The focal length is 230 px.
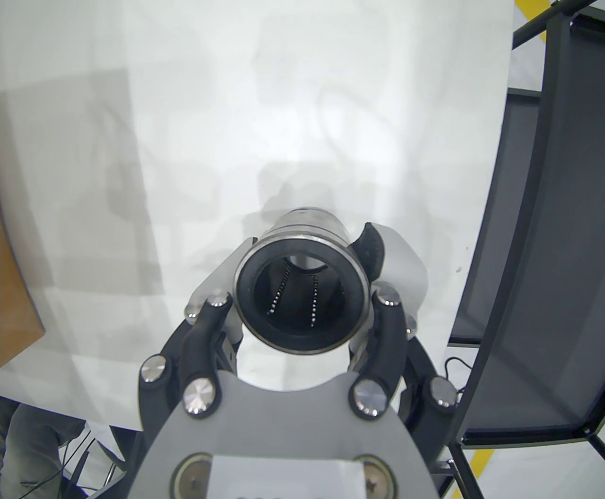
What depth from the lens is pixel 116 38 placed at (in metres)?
0.115

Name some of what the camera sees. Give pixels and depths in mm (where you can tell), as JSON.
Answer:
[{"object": "metal bearing sleeve", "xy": [302, 297]}, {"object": "white table", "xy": [283, 94], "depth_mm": 121}]

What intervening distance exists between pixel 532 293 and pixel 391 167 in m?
0.428

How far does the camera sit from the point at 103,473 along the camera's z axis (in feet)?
3.831

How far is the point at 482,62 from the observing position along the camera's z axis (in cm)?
10.8

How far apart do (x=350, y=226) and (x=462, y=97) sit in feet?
0.308

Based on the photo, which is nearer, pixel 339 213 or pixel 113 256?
pixel 339 213

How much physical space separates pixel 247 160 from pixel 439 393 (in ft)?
0.459

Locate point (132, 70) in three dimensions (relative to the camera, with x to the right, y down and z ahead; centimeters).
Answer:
(-9.5, -10.0, 12.1)

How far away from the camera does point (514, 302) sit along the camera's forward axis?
13.97 inches

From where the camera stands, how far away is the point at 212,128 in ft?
0.424

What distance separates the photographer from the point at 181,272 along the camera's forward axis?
163 mm

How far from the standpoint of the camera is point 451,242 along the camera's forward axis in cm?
14.2

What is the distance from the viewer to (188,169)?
0.454 ft

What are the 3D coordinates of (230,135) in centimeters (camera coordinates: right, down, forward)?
(-3.9, -6.3, 13.0)

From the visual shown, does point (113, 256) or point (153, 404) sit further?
point (113, 256)

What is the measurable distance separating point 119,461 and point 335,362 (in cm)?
96.8

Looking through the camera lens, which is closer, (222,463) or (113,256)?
(222,463)
